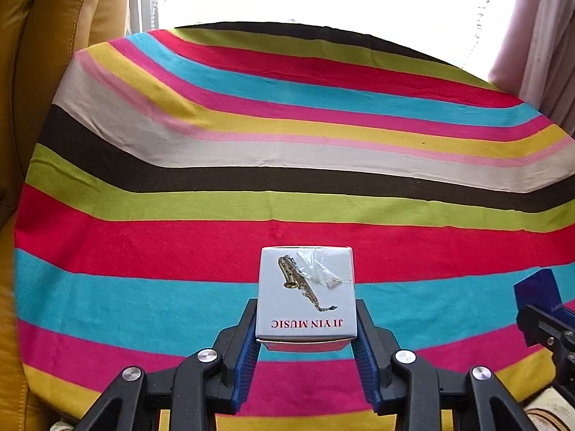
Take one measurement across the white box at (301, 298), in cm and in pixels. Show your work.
Actual span ≈ 3.8 cm
Edge pixels: (258, 298), (354, 298)
Span in pixels = 354 - 258 = 96 px
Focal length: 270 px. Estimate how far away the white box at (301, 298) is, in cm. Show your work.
Depth = focal length × actual span / span in pixels = 270 × 3.8 / 96 = 10.7 cm
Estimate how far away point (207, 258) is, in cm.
21.9
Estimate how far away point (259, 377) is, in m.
0.164
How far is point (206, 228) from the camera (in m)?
0.238
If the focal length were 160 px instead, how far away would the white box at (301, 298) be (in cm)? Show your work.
Depth = focal length × actual span / span in pixels = 160 × 3.8 / 96 = 6.3 cm
